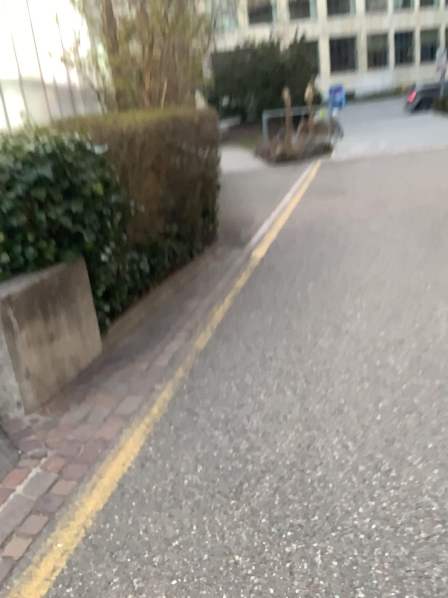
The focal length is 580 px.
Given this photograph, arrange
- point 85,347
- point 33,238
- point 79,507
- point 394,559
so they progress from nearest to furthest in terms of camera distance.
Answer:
point 394,559
point 79,507
point 33,238
point 85,347

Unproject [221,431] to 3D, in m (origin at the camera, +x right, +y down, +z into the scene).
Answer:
(-0.01, 0.61, 2.72)

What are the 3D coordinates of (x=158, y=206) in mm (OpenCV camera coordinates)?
(-532, -756, 4741)

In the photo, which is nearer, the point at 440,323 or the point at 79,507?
the point at 79,507

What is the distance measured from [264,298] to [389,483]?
2.34 metres

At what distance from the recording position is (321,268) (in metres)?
4.85

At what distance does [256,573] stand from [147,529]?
1.54ft

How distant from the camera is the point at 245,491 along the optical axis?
2266 millimetres

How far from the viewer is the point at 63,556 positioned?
2065mm

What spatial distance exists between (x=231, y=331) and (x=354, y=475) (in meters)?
1.75

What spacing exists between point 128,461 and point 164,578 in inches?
29.2

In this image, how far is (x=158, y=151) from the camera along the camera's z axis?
454 cm

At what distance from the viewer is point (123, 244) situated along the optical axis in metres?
4.11

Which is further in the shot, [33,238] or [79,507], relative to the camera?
[33,238]

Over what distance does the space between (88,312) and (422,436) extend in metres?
2.10

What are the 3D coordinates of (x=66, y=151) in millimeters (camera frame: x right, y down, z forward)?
(-936, -873, 3453)

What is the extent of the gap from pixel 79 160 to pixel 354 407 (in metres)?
2.15

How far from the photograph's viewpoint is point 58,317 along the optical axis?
11.0 feet

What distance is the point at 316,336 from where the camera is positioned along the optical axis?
3588mm

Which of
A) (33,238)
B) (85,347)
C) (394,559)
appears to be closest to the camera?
(394,559)

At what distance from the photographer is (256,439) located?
2.60 meters

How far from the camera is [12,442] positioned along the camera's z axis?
282cm
